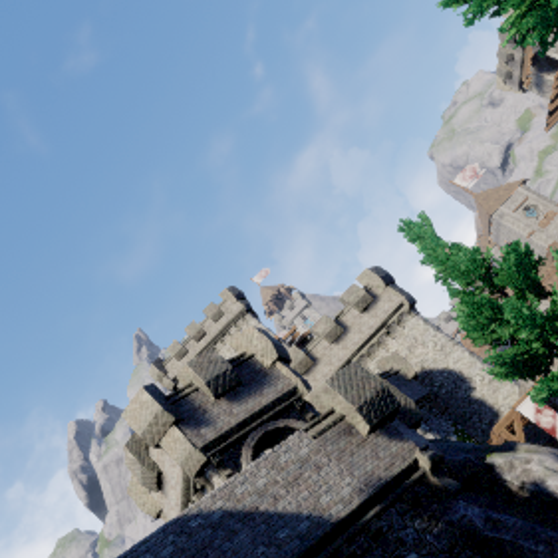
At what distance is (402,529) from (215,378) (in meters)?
9.37

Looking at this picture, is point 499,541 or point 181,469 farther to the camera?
point 181,469

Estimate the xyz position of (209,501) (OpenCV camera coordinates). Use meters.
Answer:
(-1.74, 5.51, 15.08)

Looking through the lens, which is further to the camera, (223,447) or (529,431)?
(529,431)

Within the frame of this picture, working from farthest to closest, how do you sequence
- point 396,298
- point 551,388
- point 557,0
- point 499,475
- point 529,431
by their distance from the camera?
point 396,298, point 529,431, point 557,0, point 499,475, point 551,388

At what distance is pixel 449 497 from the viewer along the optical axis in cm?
1645

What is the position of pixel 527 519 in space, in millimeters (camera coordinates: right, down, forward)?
(6345, 6289, 16552)

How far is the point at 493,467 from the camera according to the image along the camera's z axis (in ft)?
58.4

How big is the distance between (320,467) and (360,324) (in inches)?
1093

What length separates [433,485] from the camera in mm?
16726

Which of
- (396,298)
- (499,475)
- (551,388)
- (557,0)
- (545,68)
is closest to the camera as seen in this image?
(551,388)

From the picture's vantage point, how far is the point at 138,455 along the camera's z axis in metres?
23.1

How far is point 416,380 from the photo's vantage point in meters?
39.6

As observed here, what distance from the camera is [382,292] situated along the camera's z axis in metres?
44.5

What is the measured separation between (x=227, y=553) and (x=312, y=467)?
129 inches

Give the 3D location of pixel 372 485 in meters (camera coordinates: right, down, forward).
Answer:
(2.34, 5.36, 16.13)

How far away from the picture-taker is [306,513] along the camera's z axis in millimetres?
15225

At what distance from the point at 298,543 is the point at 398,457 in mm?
3877

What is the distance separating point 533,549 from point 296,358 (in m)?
28.5

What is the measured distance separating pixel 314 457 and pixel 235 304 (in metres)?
45.0

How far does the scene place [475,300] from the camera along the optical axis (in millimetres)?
15338

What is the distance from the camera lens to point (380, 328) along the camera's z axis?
142 ft

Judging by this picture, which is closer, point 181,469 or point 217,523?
point 217,523
